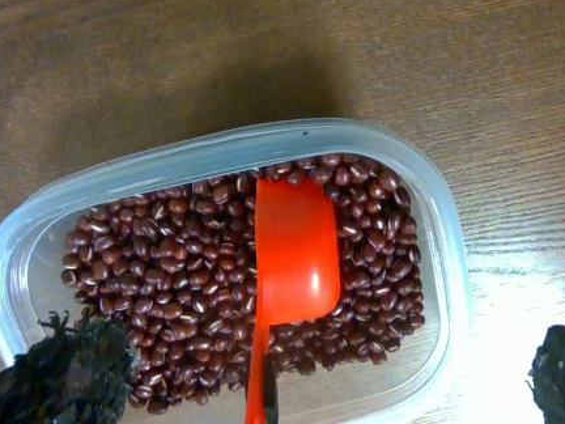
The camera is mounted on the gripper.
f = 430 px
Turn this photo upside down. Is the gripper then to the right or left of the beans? left
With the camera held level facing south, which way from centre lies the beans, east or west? east
